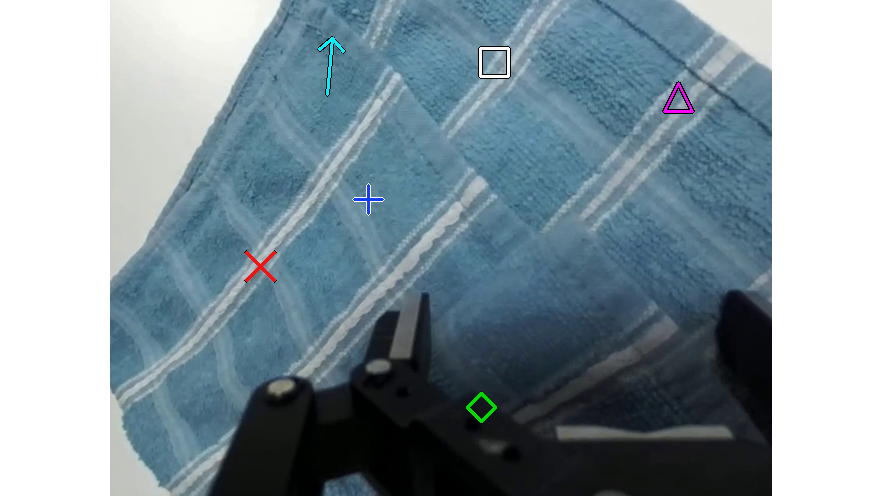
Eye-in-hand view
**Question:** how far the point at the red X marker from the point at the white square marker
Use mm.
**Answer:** About 136 mm.

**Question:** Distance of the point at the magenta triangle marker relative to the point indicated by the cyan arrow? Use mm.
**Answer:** That's roughly 143 mm.

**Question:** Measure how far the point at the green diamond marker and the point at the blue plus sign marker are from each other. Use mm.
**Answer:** roughly 135 mm

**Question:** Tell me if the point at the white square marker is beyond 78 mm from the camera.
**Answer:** yes

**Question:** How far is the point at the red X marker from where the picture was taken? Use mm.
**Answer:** 245 mm or so.

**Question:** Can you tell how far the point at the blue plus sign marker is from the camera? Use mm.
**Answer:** It's roughly 216 mm from the lens.

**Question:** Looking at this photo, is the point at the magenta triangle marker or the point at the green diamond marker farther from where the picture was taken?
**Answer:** That would be the point at the magenta triangle marker.

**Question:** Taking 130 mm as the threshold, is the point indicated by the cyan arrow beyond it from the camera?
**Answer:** yes

